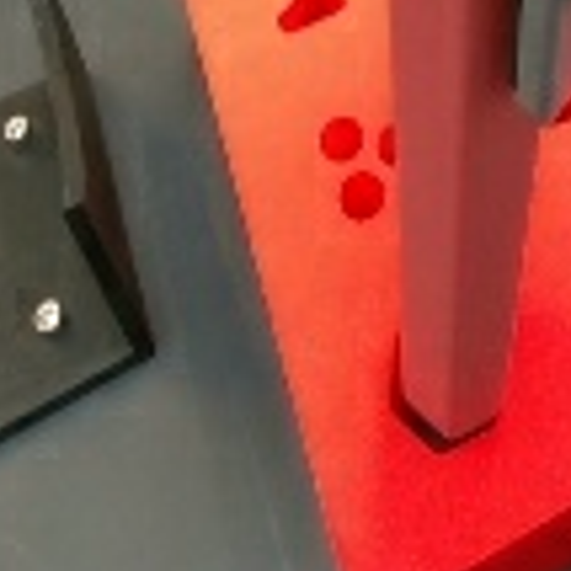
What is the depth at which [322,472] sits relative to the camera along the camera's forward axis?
242mm

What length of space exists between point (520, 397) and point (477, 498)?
2.6cm

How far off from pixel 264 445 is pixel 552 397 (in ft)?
0.352

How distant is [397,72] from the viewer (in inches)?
5.88

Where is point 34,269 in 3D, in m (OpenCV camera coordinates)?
(-0.095, -0.006, 0.341)

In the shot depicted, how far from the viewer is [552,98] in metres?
0.127

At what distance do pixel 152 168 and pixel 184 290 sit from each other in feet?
0.162

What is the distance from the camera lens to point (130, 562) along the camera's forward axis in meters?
0.295

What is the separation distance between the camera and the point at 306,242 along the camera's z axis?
0.272m

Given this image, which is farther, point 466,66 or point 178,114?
point 178,114

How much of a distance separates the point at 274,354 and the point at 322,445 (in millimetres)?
73

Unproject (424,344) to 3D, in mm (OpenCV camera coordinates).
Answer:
(34, 11, 206)

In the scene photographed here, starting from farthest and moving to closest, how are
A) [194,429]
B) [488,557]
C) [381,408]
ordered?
[194,429] → [381,408] → [488,557]

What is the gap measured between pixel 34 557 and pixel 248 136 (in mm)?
126

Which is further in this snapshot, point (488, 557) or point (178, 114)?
point (178, 114)

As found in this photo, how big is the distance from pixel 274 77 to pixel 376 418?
0.107 metres

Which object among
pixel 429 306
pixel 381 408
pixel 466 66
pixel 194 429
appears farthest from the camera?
pixel 194 429

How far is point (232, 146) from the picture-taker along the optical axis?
0.293 meters

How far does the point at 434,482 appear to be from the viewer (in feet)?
0.769

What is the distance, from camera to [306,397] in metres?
0.251

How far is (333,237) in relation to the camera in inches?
10.67

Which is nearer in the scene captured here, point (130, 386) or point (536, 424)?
point (536, 424)

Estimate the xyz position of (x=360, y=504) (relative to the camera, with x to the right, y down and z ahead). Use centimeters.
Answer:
(2.1, 4.5, 23.6)
